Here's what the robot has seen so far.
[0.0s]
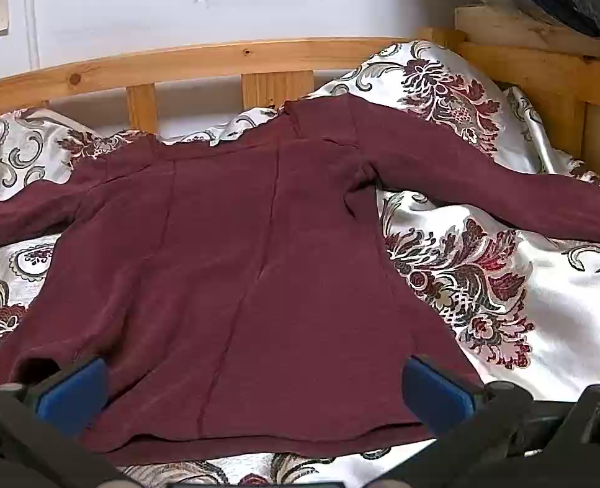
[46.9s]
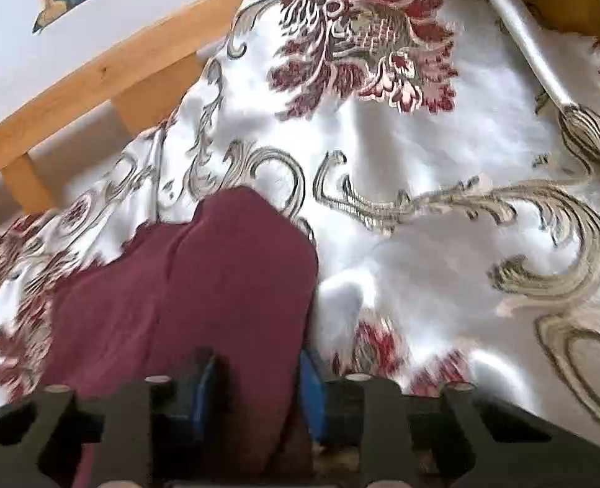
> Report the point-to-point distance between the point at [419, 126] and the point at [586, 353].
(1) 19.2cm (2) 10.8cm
1
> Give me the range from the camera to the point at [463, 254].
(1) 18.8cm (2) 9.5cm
1
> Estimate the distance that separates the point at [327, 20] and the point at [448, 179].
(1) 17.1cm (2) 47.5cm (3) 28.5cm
1
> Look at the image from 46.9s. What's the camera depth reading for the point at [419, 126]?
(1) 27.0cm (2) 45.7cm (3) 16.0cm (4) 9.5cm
1
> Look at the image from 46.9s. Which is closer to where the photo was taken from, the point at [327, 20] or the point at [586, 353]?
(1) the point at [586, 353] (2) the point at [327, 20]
1
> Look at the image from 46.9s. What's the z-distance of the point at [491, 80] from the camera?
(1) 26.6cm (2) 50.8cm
1
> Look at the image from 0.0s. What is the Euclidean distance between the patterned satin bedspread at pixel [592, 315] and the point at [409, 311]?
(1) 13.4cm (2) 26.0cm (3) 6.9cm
1
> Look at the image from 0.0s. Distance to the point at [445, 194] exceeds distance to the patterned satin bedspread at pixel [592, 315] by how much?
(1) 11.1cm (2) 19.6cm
2
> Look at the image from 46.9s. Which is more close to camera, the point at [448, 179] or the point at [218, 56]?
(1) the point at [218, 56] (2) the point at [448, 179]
2
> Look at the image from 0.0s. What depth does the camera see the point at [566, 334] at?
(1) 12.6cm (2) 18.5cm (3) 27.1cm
3
